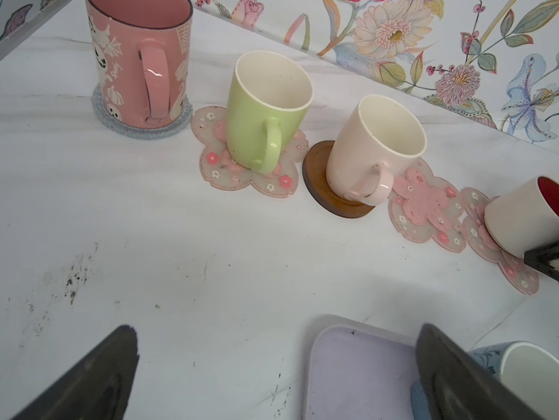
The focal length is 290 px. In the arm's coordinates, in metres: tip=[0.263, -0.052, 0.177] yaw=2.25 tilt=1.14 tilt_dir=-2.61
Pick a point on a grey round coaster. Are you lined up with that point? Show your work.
Grey round coaster: at (132, 134)
Going straight down, the gripper lands at: (207, 386)
Error right in the image ≈ -0.110 m
Error up in the image ≈ 0.214 m
Image right, in the arm's axes = (cos(yaw), sin(yaw)) = (cos(2.25), sin(2.25)) = (-0.628, 0.778)
Image up, in the arm's axes = (-sin(yaw), cos(yaw)) = (-0.778, -0.628)
Move = error right · image right + error up · image up = -0.110 · (-0.628, 0.778) + 0.214 · (-0.778, -0.628) = (-0.097, -0.220) m
Goal = tip + move = (0.263, -0.052) + (-0.097, -0.220) = (0.166, -0.272) m
Distance to move = √((-0.097)² + (-0.220)²) = 0.240 m
Lined up (within 0.02 m)? 0.240 ≥ 0.02, so no
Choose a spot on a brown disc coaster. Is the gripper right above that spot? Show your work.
Brown disc coaster: at (317, 177)
Going straight down, the gripper lands at: (207, 386)
Error right in the image ≈ 0.110 m
Error up in the image ≈ 0.206 m
Image right, in the arm's axes = (cos(yaw), sin(yaw)) = (cos(2.25), sin(2.25)) = (-0.628, 0.778)
Image up, in the arm's axes = (-sin(yaw), cos(yaw)) = (-0.778, -0.628)
Move = error right · image right + error up · image up = 0.110 · (-0.628, 0.778) + 0.206 · (-0.778, -0.628) = (-0.229, -0.044) m
Goal = tip + move = (0.263, -0.052) + (-0.229, -0.044) = (0.034, -0.096) m
Distance to move = √((-0.229)² + (-0.044)²) = 0.233 m
Lined up (within 0.02 m)? 0.233 ≥ 0.02, so no
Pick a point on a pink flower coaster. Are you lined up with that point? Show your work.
Pink flower coaster: at (217, 170)
Going straight down, the gripper lands at: (207, 386)
Error right in the image ≈ -0.013 m (as if seen from straight overhead; perspective puts the point's pixel right of the landing spot)
Error up in the image ≈ 0.192 m
Image right, in the arm's axes = (cos(yaw), sin(yaw)) = (cos(2.25), sin(2.25)) = (-0.628, 0.778)
Image up, in the arm's axes = (-sin(yaw), cos(yaw)) = (-0.778, -0.628)
Move = error right · image right + error up · image up = -0.013 · (-0.628, 0.778) + 0.192 · (-0.778, -0.628) = (-0.141, -0.131) m
Goal = tip + move = (0.263, -0.052) + (-0.141, -0.131) = (0.122, -0.183) m
Distance to move = √((-0.141)² + (-0.131)²) = 0.192 m
Lined up (within 0.02 m)? 0.192 ≥ 0.02, so no
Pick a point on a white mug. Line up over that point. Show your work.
White mug: at (525, 213)
Going straight down, the gripper lands at: (207, 386)
Error right in the image ≈ 0.379 m
Error up in the image ≈ 0.171 m
Image right, in the arm's axes = (cos(yaw), sin(yaw)) = (cos(2.25), sin(2.25)) = (-0.628, 0.778)
Image up, in the arm's axes = (-sin(yaw), cos(yaw)) = (-0.778, -0.628)
Move = error right · image right + error up · image up = 0.379 · (-0.628, 0.778) + 0.171 · (-0.778, -0.628) = (-0.371, 0.187) m
Goal = tip + move = (0.263, -0.052) + (-0.371, 0.187) = (-0.108, 0.135) m
Distance to move = √((-0.371)² + 0.187²) = 0.415 m
Already lined up (within 0.02 m)? 0.415 ≥ 0.02, so no
